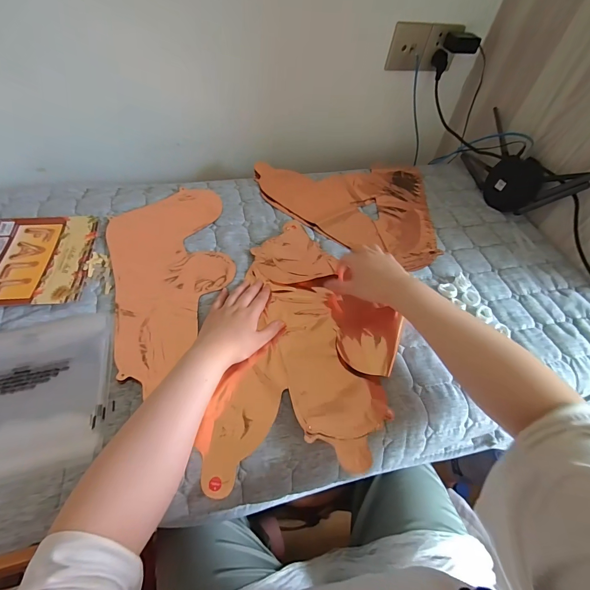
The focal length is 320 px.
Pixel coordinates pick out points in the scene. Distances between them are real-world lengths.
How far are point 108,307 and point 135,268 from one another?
8.2cm

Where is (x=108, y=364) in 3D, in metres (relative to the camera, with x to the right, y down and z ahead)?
(-0.260, 0.097, 0.447)

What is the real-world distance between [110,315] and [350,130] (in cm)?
69.1

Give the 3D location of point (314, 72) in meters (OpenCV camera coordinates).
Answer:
(0.045, -0.519, 0.747)

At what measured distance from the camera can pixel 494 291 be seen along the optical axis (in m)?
0.580

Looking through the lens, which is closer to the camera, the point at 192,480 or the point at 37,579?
the point at 37,579

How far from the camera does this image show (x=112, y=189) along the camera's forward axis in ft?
2.295

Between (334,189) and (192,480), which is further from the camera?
(334,189)

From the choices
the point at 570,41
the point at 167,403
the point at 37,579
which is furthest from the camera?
the point at 570,41

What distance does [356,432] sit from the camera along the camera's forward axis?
40.1 cm

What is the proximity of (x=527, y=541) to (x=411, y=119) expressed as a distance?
2.695 ft

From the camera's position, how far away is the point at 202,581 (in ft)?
1.549

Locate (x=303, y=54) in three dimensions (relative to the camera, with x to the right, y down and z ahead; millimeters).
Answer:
(20, -548, 729)

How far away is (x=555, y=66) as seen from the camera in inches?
24.11

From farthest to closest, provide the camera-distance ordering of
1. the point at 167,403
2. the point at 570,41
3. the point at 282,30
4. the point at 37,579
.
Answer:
the point at 282,30, the point at 570,41, the point at 167,403, the point at 37,579

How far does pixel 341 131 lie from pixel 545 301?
1.929ft

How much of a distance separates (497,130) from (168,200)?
2.490 ft

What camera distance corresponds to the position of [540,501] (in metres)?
0.282

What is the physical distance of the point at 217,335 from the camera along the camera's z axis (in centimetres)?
44.0

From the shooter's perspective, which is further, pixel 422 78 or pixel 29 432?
pixel 422 78

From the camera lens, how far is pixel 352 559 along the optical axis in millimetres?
551

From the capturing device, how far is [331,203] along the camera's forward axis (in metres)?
0.703

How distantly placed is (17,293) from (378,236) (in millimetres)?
629
